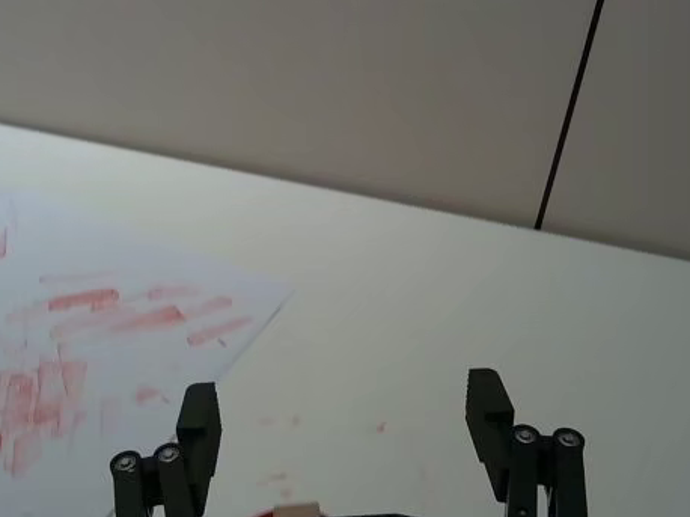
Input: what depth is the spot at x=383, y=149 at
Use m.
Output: 0.496
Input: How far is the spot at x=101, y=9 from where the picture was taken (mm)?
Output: 488
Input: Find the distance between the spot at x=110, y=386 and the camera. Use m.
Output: 0.334
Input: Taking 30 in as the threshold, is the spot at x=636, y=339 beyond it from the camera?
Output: No
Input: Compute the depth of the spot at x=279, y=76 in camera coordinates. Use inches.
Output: 19.0
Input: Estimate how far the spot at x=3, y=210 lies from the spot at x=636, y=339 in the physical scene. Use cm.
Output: 46.7
